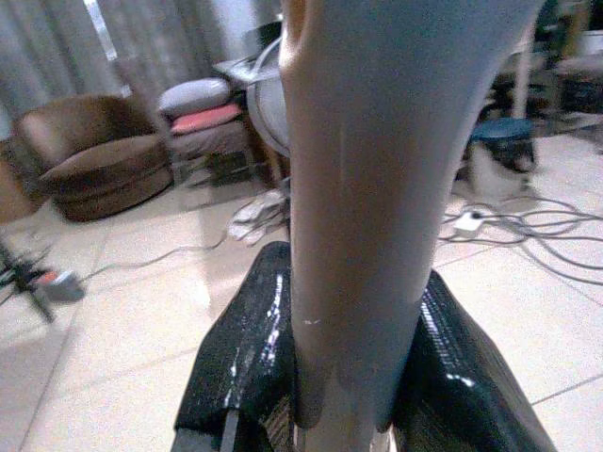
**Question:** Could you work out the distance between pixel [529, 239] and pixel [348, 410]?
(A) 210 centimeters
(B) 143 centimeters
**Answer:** (B) 143 centimeters

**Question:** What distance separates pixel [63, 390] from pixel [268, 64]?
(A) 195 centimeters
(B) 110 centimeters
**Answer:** (B) 110 centimeters

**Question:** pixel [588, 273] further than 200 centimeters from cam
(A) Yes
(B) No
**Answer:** (B) No

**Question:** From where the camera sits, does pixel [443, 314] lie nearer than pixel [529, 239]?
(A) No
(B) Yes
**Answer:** (B) Yes

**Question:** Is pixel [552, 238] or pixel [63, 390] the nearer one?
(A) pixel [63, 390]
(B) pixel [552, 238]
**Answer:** (A) pixel [63, 390]

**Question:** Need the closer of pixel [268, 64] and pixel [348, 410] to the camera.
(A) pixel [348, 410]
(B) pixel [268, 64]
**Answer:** (A) pixel [348, 410]

